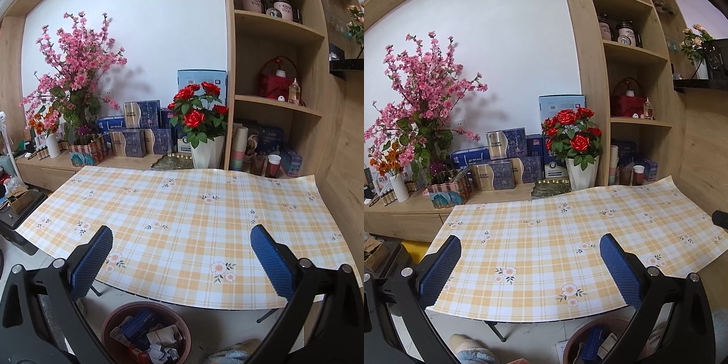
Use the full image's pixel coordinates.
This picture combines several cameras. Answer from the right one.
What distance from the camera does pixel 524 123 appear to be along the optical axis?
1.03 meters

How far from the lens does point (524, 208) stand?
725 mm

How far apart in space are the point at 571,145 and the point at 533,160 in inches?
12.24

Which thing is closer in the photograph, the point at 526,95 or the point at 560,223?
the point at 560,223

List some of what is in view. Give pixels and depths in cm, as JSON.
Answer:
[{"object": "sideboard", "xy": [413, 207], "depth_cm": 83.0}]

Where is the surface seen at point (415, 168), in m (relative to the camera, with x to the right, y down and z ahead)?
(-0.857, -0.095, 0.903)

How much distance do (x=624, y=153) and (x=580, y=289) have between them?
930 mm

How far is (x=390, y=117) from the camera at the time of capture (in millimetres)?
594

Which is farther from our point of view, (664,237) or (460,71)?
(460,71)

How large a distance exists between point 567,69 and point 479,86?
1.787 feet

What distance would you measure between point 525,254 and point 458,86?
33.71 inches

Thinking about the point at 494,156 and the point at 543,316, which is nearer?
the point at 543,316

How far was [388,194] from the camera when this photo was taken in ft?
2.80

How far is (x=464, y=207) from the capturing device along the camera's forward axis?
0.75 m

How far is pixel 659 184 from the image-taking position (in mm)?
836

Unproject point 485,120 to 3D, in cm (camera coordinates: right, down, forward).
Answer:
(-38.1, -39.6, 100.8)

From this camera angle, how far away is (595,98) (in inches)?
30.25

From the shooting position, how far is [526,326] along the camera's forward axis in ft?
2.01
